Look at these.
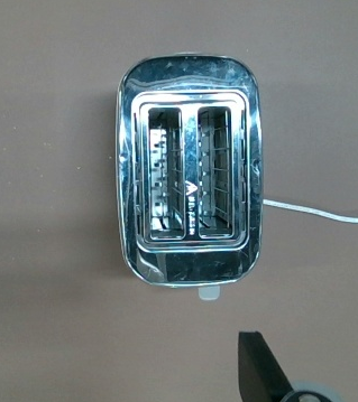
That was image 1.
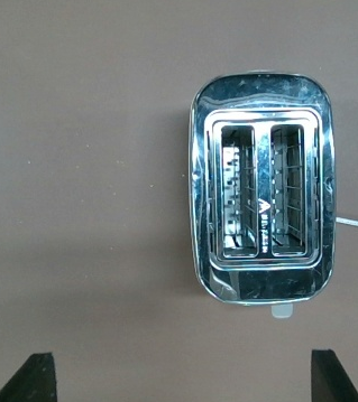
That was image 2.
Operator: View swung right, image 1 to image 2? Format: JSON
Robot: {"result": "no"}
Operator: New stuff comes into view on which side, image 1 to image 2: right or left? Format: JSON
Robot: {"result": "left"}
